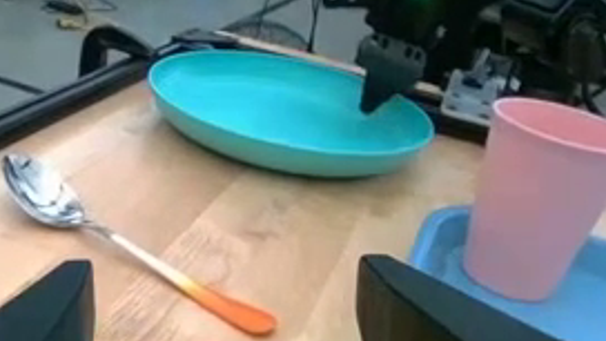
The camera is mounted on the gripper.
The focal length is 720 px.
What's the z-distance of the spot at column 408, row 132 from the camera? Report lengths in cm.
66.7
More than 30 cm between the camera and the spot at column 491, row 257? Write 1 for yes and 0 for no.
1
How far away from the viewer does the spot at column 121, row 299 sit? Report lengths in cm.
37.7
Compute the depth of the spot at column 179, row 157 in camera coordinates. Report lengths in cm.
56.0
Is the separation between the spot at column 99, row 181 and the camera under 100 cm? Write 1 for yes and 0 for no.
1
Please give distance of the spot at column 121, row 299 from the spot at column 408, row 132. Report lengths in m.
0.360
